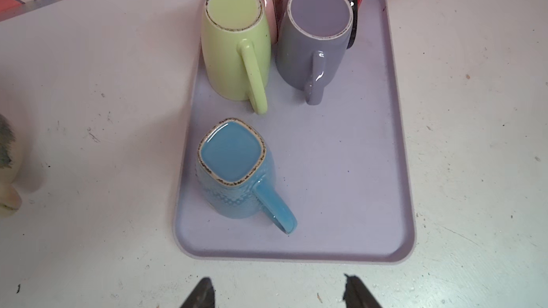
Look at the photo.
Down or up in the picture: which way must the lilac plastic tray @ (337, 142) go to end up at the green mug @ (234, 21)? up
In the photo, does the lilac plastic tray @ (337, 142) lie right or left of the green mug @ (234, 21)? right
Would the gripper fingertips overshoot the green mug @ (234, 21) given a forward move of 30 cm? yes
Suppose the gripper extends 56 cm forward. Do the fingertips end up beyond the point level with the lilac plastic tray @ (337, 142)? yes
